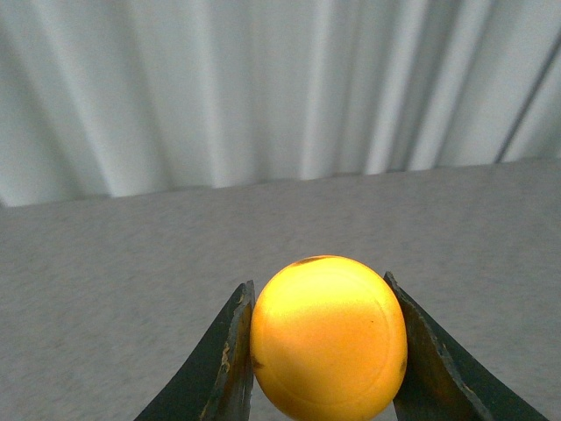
The point at column 329, row 347 vs pixel column 543, row 202: is the first one farther from the camera? Answer: no
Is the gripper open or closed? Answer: The gripper's fingers are apart, with something round between them.
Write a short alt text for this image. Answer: Round orange object between dark gripper fingers
camera to the speckled grey table at column 105, row 263 distance pls
Roughly is fine. Don't use digits. Answer: eighteen inches
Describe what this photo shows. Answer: A round, glossy orange object sits between two dark gripper fingers at the bottom of the view. Behind it is a plain grey surface with nothing else on it. Pale, folded curtain-like material hangs across the background.
Camera distance of the white curtain at column 263, row 88? Roughly is fine. Don't use digits. Answer: nineteen inches
what's the real distance the point at column 329, row 347 to the speckled grey table at column 105, row 263
Roughly is fine. Don't use digits. Answer: seventeen inches
